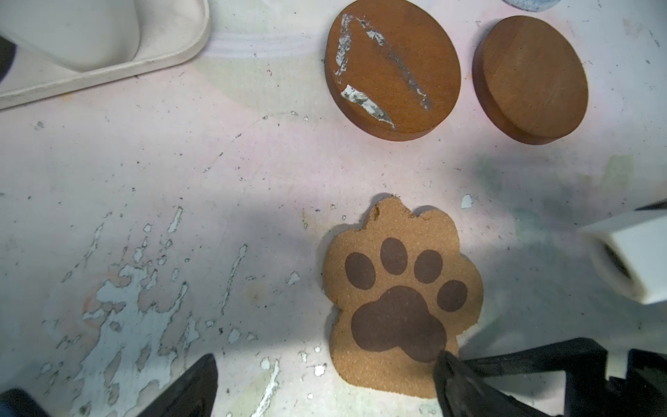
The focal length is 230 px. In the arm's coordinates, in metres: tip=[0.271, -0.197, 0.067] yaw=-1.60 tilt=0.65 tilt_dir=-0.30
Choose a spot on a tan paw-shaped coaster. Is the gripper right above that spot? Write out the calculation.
Tan paw-shaped coaster: at (400, 300)
Going straight down, the gripper lands at: (305, 325)
Offset right in the picture ≈ 0.064 m
Offset up in the picture ≈ 0.014 m
Picture right, in the arm's axes = (cos(yaw), sin(yaw)) = (cos(-1.60), sin(-1.60)) = (-0.029, -1.000)
Picture up, in the arm's axes = (-sin(yaw), cos(yaw)) = (1.000, -0.029)
Move = offset right * picture right + offset up * picture up = 0.064 * (-0.029, -1.000) + 0.014 * (1.000, -0.029) = (0.012, -0.064) m
Goal = tip + move = (0.271, -0.197) + (0.012, -0.064) = (0.283, -0.261) m
Length of the move = sqrt(0.012^2 + (-0.064)^2) = 0.065 m
Lined up (within 0.02 m)? 0.065 >= 0.02, so no
